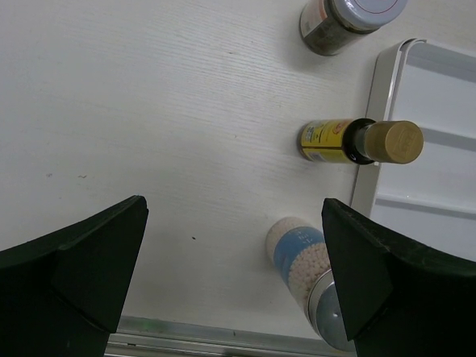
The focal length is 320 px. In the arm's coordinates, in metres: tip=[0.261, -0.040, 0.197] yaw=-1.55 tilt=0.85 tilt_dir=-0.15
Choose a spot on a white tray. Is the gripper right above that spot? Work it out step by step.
White tray: at (444, 200)
Spot straight below the gripper: (206, 176)
Offset right in the image ≈ 0.279 m
Offset up in the image ≈ -0.031 m
Image right, in the arm's axes = (cos(yaw), sin(yaw)) = (cos(-1.55), sin(-1.55)) = (0.021, -1.000)
Image up, in the arm's axes = (-sin(yaw), cos(yaw)) = (1.000, 0.021)
Move = offset right · image right + offset up · image up = 0.279 · (0.021, -1.000) + (-0.031) · (1.000, 0.021) = (-0.025, -0.280) m
New position = tip + move = (0.261, -0.040) + (-0.025, -0.280) = (0.236, -0.320) m
Length of the move = √((-0.025)² + (-0.280)²) = 0.281 m
Lined up (within 0.02 m)? 0.281 ≥ 0.02, so no
